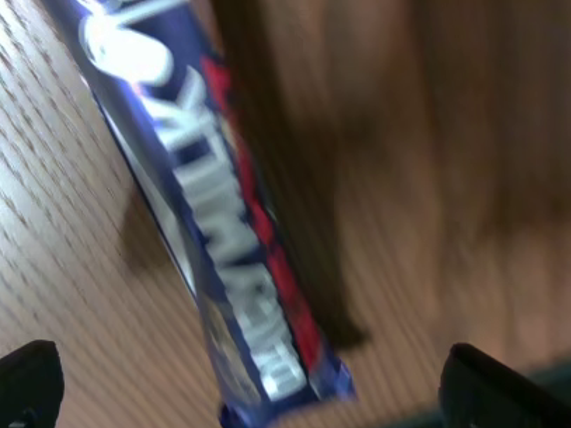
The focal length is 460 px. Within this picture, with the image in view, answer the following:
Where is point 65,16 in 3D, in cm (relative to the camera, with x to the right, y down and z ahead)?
(-3.1, -2.8, 6.2)

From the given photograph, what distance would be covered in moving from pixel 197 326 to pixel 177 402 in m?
0.031

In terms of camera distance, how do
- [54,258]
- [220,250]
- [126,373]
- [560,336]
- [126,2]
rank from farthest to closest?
[560,336] → [126,373] → [54,258] → [220,250] → [126,2]

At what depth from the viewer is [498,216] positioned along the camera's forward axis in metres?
0.125

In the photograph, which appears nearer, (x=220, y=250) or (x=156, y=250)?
(x=220, y=250)

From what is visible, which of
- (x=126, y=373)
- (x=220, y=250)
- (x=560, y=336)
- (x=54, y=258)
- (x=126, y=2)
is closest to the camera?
(x=126, y=2)

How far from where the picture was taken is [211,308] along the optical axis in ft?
0.290

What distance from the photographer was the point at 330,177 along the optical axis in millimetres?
110

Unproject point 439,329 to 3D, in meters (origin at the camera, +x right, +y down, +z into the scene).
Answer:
(0.046, 0.035, 0.141)

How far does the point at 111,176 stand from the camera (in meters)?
0.100

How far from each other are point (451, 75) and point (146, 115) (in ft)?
0.229

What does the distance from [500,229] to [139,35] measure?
105mm

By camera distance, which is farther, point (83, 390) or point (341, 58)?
point (83, 390)

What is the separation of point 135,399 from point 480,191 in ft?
0.373

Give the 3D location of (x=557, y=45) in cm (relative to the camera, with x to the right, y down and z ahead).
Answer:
(6.0, -3.7, 10.4)

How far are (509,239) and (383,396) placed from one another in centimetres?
6.4

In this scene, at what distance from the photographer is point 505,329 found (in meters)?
0.146

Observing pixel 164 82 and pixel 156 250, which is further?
pixel 156 250

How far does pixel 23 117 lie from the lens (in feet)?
0.296

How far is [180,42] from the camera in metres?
0.064

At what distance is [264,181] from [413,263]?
49 mm

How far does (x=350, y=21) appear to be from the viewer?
0.094 m

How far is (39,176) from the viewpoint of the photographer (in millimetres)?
97
